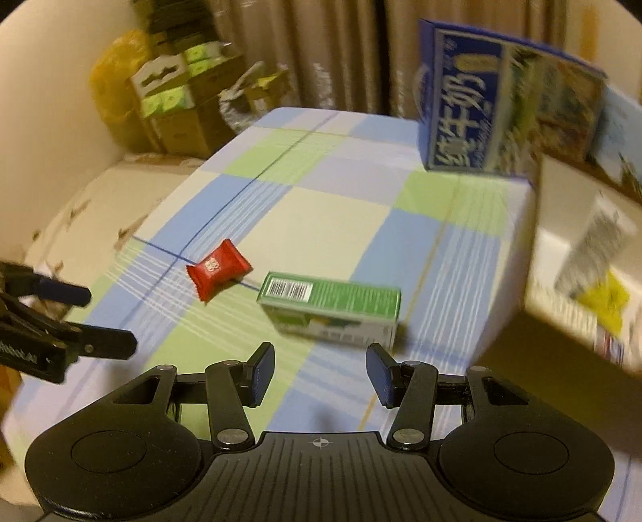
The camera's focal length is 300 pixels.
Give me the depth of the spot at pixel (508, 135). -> 0.336 m
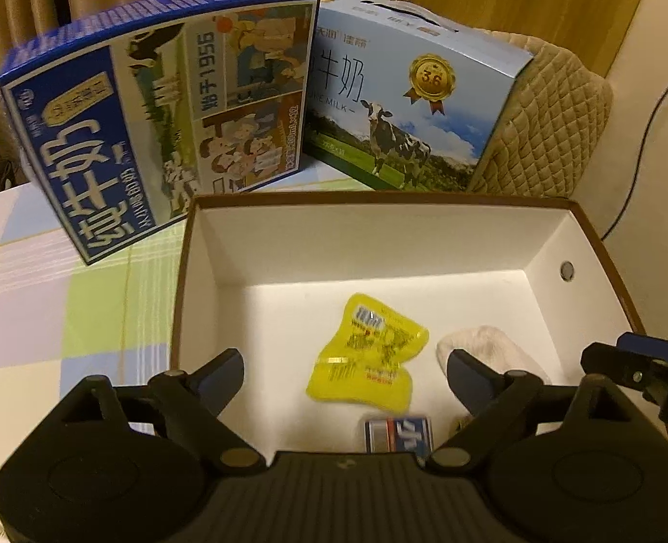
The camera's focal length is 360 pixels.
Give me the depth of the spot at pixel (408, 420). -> 0.250 m
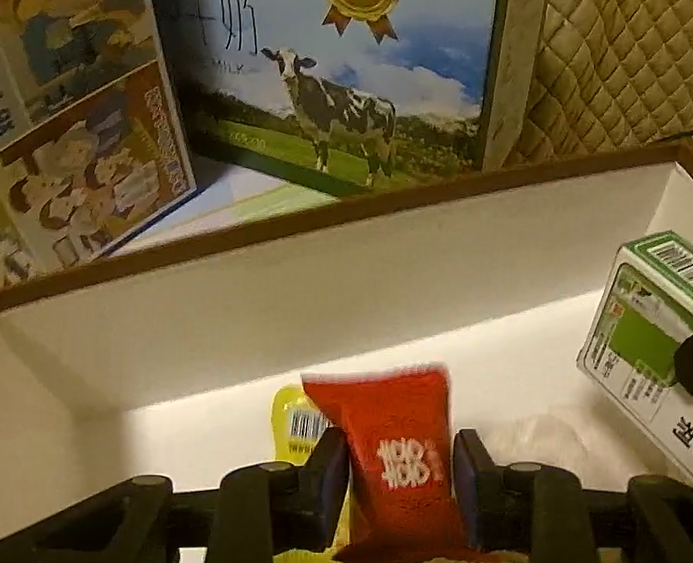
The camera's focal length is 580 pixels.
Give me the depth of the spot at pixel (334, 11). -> 0.288 m
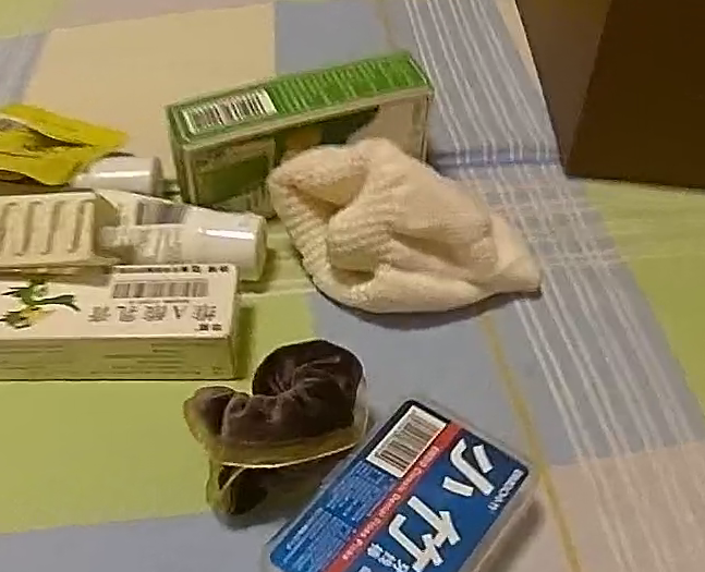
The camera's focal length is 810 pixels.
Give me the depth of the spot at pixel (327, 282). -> 0.339 m
